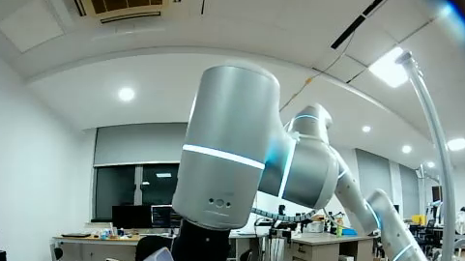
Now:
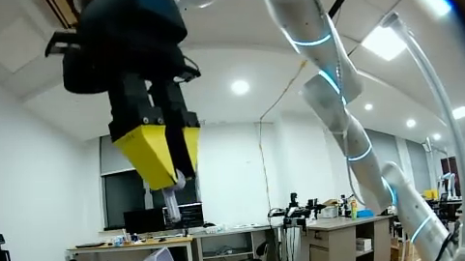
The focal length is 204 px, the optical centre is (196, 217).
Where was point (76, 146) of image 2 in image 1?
[73, 134]
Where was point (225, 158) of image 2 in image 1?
hidden
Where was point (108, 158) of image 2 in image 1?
[103, 149]
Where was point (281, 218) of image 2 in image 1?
[267, 229]
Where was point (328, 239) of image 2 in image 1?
[311, 253]
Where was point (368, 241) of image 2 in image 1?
[351, 259]
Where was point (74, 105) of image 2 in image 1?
[78, 93]
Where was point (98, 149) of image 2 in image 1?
[94, 139]
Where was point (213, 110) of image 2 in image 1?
hidden
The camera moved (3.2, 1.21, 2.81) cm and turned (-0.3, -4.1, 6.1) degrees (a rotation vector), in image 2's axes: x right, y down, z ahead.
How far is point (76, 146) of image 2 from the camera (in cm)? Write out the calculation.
Match in image 1: (73, 134)
Lens distortion: too large to triangulate
Depth by eye ~ 275.4 cm
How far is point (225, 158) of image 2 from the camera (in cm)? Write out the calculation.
Match in image 1: hidden, so can't triangulate
Depth by eye ~ 303.8 cm
